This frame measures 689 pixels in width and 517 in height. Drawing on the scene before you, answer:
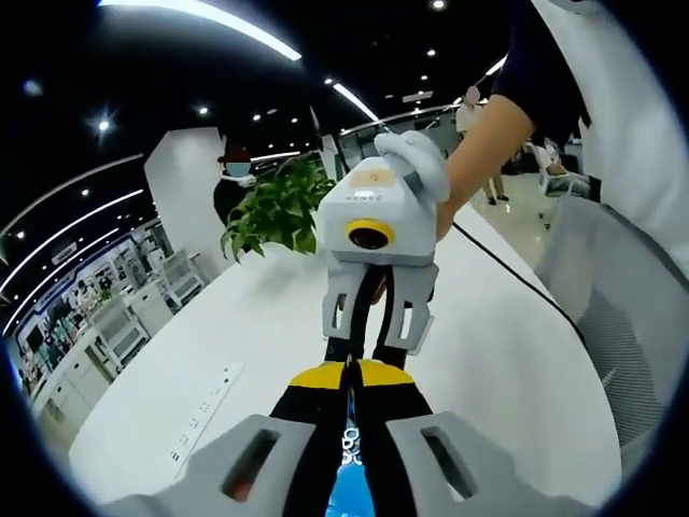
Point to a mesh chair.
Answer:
(624, 312)

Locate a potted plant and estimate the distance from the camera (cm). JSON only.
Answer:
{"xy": [275, 210], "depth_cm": 58.1}

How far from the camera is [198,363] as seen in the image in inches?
15.90

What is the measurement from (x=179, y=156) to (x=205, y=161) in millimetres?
483

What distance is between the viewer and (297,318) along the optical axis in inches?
18.72

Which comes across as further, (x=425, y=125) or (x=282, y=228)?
(x=425, y=125)

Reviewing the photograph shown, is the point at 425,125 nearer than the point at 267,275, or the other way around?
the point at 267,275

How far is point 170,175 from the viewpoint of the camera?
7.477 feet

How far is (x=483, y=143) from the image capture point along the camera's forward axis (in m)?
0.18

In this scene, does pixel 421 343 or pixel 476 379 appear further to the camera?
pixel 476 379

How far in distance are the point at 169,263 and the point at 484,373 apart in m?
2.90

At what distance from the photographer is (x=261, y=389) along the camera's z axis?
0.31 metres

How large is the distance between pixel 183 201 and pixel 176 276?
3.477ft

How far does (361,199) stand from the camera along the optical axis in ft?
0.37

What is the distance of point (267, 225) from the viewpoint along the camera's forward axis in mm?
597

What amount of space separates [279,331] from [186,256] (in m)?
2.61

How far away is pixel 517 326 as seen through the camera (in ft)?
0.84

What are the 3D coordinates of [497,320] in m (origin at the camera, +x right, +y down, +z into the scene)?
(0.227, 0.093, 0.285)

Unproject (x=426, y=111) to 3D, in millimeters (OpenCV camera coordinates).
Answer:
(2029, -3879, 4796)
